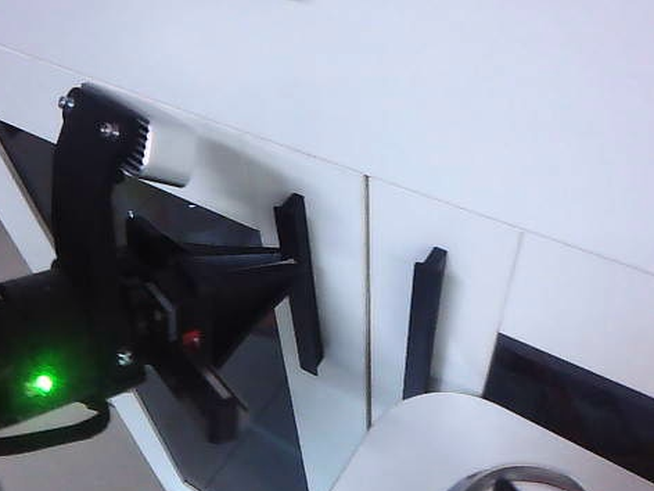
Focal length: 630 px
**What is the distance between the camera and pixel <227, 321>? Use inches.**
Roughly 11.6 in.

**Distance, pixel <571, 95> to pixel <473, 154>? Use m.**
I'd say 0.044 m.

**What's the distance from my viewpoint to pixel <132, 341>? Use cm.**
Approximately 26.5 cm.

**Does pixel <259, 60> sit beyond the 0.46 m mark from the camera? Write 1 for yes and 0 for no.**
0

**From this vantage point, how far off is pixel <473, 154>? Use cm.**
I'd estimate 23.4 cm.

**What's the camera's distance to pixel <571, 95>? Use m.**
I'd estimate 0.197 m.

